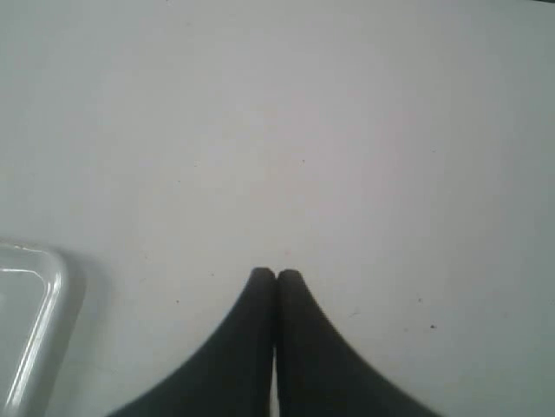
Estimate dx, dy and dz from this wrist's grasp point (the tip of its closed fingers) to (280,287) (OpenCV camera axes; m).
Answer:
(0.002, -0.007, -0.014)

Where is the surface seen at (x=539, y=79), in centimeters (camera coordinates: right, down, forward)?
(24.3, -10.1, 39.8)

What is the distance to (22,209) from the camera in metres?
0.33

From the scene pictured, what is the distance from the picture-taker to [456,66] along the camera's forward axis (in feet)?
1.32

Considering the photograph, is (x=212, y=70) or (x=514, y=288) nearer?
(x=514, y=288)

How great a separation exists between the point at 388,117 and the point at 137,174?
217 millimetres

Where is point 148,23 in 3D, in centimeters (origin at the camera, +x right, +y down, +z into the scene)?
(-12.2, -15.8, 41.1)

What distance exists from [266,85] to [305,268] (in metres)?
0.17

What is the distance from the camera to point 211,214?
330 millimetres

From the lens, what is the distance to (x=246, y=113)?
1.219 feet

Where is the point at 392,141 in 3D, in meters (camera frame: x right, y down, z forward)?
(0.099, -0.041, 0.364)

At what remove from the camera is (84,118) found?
1.191 feet

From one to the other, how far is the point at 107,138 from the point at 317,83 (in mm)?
188

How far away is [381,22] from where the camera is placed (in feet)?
1.39

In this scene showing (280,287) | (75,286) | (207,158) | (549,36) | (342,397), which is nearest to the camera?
(342,397)

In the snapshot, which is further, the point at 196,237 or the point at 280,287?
the point at 196,237

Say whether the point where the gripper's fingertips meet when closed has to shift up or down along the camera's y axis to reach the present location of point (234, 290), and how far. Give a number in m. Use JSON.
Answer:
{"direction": "down", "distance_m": 0.041}

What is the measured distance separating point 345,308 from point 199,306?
4.07 inches

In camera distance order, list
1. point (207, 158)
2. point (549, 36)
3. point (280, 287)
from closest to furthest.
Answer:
point (280, 287) < point (207, 158) < point (549, 36)

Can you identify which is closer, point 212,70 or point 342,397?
point 342,397

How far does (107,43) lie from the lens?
1.310 ft

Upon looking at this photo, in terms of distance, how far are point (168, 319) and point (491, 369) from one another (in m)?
0.22

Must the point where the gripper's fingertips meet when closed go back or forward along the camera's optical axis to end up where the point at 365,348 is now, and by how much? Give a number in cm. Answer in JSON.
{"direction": "forward", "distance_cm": 17.2}

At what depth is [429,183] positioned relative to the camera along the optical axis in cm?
34.8

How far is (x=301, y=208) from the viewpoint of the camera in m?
0.34

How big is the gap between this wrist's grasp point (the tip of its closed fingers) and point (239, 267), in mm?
197

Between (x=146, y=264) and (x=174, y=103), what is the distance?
143 millimetres
